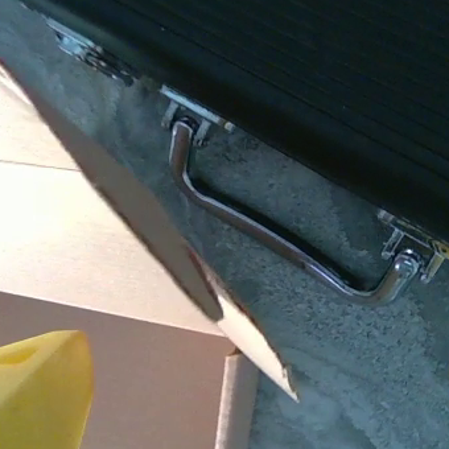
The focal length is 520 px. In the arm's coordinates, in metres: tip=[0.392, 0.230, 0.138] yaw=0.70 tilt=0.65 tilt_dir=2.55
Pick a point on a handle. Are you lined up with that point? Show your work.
Handle: pixel (299, 252)
Going straight down, the gripper lands at: (332, 296)
Error right in the image ~ -0.011 m
Error up in the image ~ 0.017 m
Image right, in the arm's axes = (cos(yaw), sin(yaw)) = (cos(0.70), sin(0.70)) = (0.765, 0.644)
Image up, in the arm's axes = (-sin(yaw), cos(yaw)) = (-0.644, 0.765)
Move = error right * image right + error up * image up = -0.011 * (0.765, 0.644) + 0.017 * (-0.644, 0.765) = (-0.019, 0.006) m
Goal = tip + move = (0.392, 0.230) + (-0.019, 0.006) = (0.373, 0.236) m
Length of the move = sqrt((-0.019)**2 + 0.006**2) = 0.01992 m
Lined up (within 0.02 m)? 0.01992 < 0.02, so yes
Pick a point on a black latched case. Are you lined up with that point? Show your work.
Black latched case: pixel (445, 21)
Going straight down, the gripper lands at: (332, 296)
Error right in the image ~ 0.042 m
Error up in the image ~ 0.082 m
Image right, in the arm's axes = (cos(yaw), sin(yaw)) = (cos(0.70), sin(0.70)) = (0.765, 0.644)
Image up, in the arm's axes = (-sin(yaw), cos(yaw)) = (-0.644, 0.765)
Move = error right * image right + error up * image up = 0.042 * (0.765, 0.644) + 0.082 * (-0.644, 0.765) = (-0.021, 0.090) m
Goal = tip + move = (0.392, 0.230) + (-0.021, 0.090) = (0.371, 0.320) m
Length of the move = sqrt((-0.021)**2 + 0.090**2) = 0.092 m
Lined up (within 0.02 m)? 0.092 >= 0.02, so no
